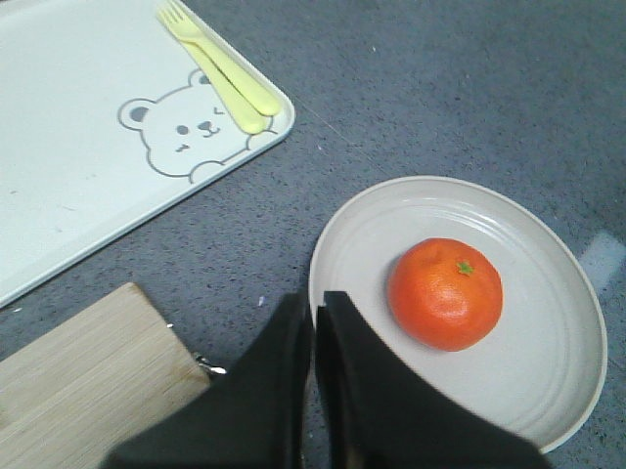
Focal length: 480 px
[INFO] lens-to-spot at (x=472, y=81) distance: 19.0 in.
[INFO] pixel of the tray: (x=79, y=166)
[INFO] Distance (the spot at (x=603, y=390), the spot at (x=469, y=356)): 3.6 in.
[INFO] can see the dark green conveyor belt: NO.
